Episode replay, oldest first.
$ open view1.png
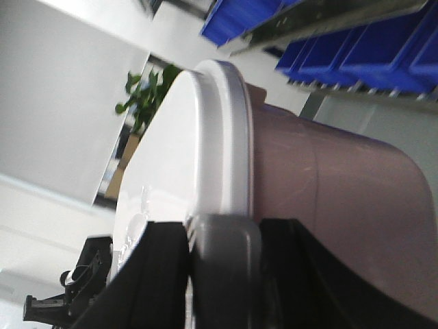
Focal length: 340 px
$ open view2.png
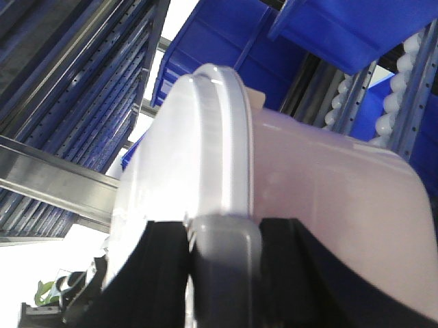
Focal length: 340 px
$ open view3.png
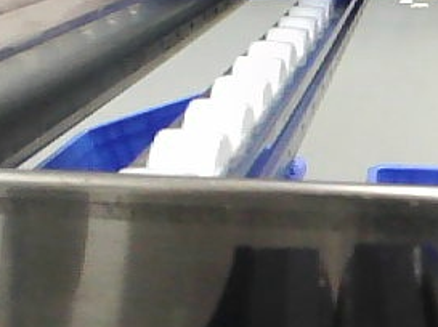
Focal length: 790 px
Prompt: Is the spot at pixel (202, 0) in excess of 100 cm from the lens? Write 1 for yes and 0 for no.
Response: 0

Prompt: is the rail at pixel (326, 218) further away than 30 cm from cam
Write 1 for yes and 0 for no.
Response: 0

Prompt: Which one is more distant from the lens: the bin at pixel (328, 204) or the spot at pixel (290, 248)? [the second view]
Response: The bin at pixel (328, 204), by depth.

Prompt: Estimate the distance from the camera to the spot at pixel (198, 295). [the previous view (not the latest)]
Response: Estimated at 9.6 cm.

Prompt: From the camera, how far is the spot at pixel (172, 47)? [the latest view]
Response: It's 48.2 cm away.

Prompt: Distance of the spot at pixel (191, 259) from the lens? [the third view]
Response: It's about 17.7 cm away.

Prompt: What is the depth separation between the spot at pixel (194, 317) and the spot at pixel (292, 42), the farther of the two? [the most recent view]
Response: Depth difference is 24.1 cm.

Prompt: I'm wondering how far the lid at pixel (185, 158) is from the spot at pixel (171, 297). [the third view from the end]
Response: 7.6 cm or so.

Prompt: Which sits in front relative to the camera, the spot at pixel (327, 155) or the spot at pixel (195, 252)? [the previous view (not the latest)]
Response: The spot at pixel (195, 252) sits closer.

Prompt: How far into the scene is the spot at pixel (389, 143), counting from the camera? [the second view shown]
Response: 50.5 cm from the camera.

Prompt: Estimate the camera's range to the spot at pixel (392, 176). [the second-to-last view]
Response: Somewhere near 15.7 cm.

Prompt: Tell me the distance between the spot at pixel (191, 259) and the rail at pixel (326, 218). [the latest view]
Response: My estimate is 3.1 cm.

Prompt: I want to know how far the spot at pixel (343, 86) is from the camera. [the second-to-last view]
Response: Maybe 75.1 cm.

